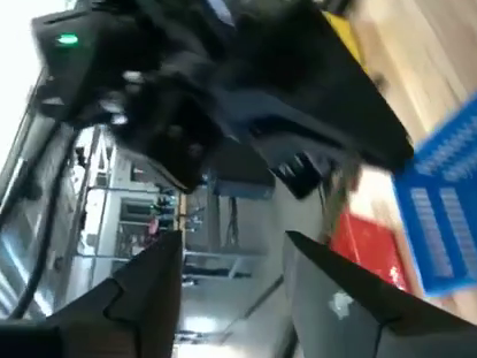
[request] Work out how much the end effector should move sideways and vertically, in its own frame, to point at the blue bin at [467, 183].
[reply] right: 21.2 centimeters, down: 5.0 centimeters
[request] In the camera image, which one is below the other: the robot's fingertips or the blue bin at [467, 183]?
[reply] the robot's fingertips
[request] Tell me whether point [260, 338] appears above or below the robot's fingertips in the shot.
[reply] below
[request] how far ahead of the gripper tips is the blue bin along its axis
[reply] ~19.9 centimeters
